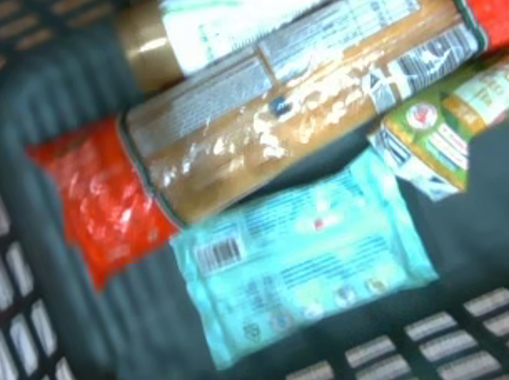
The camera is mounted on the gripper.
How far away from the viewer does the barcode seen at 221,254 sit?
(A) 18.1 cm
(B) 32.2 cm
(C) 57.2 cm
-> (B)
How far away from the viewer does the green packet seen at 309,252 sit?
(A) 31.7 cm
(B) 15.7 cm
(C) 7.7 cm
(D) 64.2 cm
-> (A)
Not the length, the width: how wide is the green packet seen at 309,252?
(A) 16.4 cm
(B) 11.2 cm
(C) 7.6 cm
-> (C)
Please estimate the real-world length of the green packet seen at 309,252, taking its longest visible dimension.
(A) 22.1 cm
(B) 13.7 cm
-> (B)
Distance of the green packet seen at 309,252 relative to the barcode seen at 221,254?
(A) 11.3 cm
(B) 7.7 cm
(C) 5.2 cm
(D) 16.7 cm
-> (C)
